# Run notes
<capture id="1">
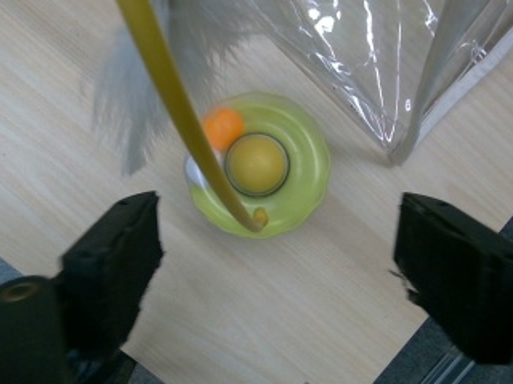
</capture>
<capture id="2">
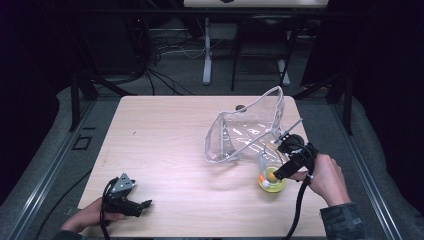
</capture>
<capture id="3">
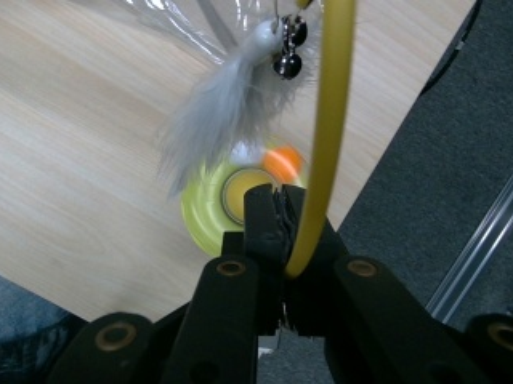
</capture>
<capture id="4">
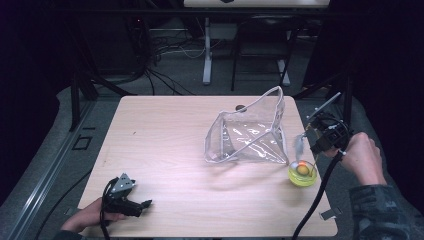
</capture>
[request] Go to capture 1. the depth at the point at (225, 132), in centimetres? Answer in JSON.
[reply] {"estimate_cm": 18.7}
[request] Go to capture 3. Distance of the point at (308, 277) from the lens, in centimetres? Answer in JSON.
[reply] {"estimate_cm": 8.1}
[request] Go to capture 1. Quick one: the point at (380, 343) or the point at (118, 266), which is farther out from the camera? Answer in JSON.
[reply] {"estimate": "point at (380, 343)"}
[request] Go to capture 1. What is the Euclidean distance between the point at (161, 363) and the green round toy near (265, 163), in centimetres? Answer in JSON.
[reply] {"estimate_cm": 17.7}
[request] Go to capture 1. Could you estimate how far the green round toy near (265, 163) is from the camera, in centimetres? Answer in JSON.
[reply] {"estimate_cm": 18.4}
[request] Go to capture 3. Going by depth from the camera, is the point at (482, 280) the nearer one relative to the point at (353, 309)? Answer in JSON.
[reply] {"estimate": false}
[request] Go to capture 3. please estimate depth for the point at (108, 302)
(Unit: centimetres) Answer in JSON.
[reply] {"estimate_cm": 29.7}
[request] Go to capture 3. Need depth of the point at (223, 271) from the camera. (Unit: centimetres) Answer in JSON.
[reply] {"estimate_cm": 7.4}
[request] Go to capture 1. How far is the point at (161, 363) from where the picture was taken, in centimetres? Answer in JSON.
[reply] {"estimate_cm": 25.6}
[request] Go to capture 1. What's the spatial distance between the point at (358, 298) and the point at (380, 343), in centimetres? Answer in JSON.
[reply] {"estimate_cm": 4.1}
